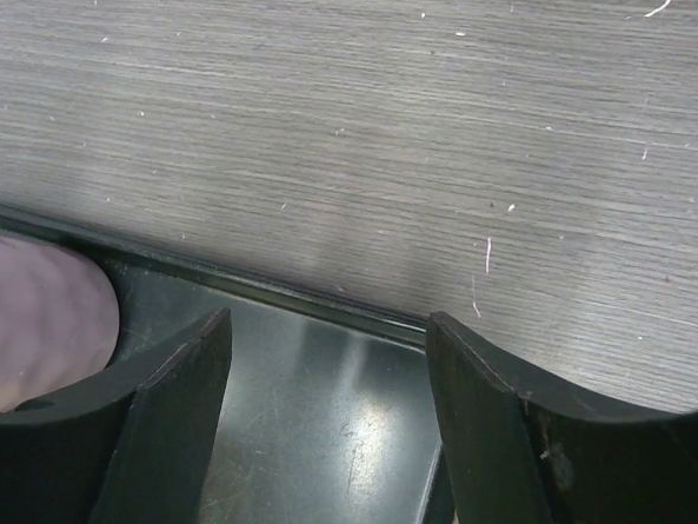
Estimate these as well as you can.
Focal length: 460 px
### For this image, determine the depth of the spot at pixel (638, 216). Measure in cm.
approx. 21.3 centimetres

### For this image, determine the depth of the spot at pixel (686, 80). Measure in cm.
approx. 21.3 centimetres

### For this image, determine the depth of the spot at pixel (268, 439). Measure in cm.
approx. 23.6 centimetres

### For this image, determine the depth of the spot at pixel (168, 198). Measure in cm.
approx. 25.5 centimetres

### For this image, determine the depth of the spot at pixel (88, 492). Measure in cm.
approx. 6.4 centimetres

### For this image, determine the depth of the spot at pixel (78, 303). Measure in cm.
approx. 22.0 centimetres

